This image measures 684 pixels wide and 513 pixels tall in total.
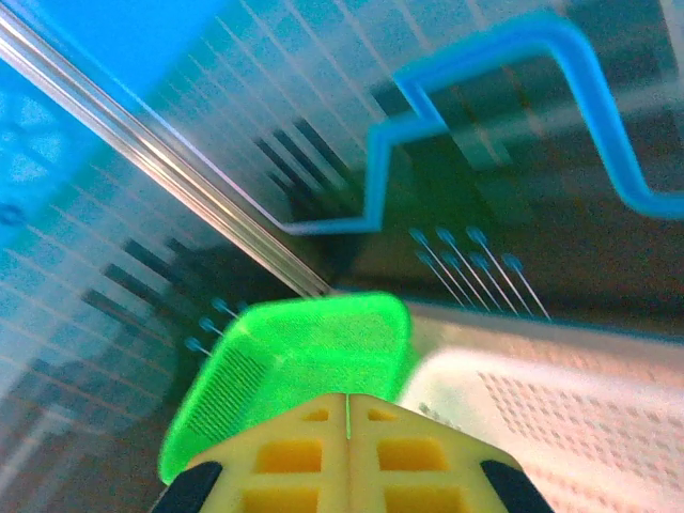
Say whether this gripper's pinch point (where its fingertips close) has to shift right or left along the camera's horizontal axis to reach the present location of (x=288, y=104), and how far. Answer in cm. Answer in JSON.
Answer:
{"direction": "left", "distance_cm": 5.0}

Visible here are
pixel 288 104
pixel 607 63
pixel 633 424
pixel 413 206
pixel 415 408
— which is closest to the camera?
pixel 607 63

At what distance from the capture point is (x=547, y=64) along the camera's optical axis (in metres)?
0.22

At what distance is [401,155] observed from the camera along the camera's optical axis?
0.35 meters

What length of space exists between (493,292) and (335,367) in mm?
247

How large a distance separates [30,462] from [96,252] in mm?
283

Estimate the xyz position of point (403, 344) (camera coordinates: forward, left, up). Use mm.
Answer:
(404, -58, -81)

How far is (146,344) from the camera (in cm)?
61.8

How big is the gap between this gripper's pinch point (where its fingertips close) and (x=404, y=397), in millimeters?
276

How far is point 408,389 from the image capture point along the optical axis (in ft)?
1.16

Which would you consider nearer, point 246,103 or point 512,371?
point 512,371

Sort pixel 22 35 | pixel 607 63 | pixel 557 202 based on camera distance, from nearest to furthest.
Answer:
pixel 607 63, pixel 557 202, pixel 22 35

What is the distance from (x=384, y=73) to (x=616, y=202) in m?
0.17

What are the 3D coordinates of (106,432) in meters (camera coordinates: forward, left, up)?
(0.590, 0.338, -0.244)

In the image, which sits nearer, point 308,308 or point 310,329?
point 308,308

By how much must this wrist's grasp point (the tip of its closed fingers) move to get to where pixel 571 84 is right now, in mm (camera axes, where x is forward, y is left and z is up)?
(129, -121, 129)

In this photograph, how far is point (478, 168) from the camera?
12.31 inches

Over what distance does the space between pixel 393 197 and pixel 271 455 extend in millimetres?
353

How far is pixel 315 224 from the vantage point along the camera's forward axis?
0.56 metres

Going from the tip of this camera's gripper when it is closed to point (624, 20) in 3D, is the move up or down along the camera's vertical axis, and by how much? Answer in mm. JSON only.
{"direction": "up", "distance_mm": 142}

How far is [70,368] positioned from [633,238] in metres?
0.65

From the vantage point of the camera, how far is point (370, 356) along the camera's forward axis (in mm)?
549

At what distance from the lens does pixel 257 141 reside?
0.45 metres

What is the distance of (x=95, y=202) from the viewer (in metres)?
0.57

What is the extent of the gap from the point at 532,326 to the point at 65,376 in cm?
59.5

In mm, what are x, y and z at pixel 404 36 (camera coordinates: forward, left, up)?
(252, -37, 136)
